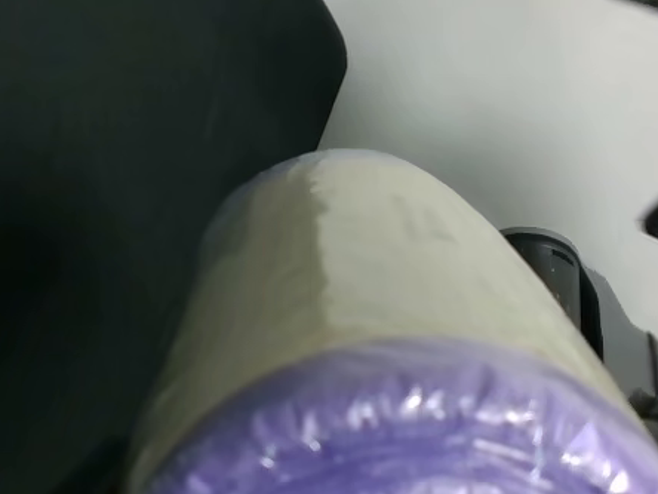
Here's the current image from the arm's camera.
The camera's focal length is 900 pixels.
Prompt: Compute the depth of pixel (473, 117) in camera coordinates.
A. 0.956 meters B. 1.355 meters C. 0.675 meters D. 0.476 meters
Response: C.

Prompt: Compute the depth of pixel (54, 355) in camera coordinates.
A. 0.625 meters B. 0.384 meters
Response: B.

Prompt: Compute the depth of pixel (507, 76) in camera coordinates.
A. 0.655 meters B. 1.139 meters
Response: A.

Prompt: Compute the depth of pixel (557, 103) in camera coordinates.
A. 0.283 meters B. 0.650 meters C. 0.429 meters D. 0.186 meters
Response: B.

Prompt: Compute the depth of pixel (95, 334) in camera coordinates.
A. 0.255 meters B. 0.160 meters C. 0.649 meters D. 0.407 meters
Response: D.

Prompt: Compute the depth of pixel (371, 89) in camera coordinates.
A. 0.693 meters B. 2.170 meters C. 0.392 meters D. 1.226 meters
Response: A.

